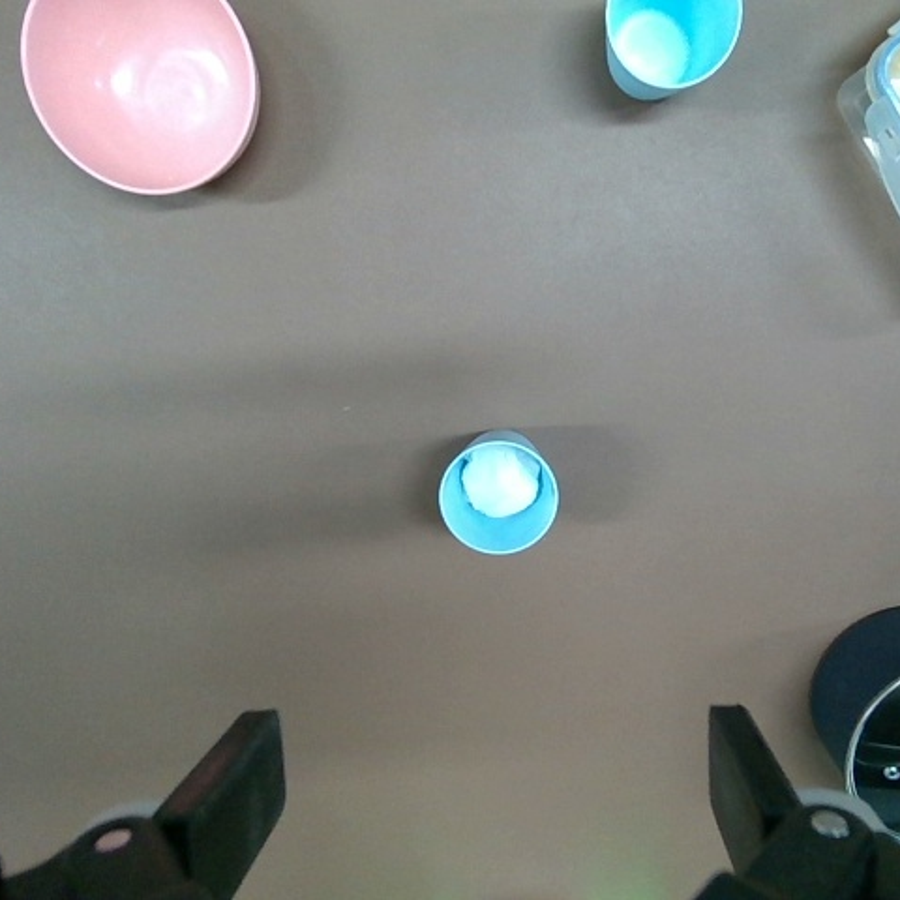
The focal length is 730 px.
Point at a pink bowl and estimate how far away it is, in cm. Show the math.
Pixel: (143, 85)
Endpoints: (30, 97), (257, 97)
Apparent size = 257 - 30 = 227 px
True size ≈ 13.2 cm
Distance from the camera = focal length * true size / apparent size = 730 * 13.2 / 227 = 42.4 cm
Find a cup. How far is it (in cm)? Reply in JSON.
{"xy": [507, 535], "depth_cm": 50.0}
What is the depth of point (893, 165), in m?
0.45
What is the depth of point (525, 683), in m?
0.59
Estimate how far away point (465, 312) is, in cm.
51.8
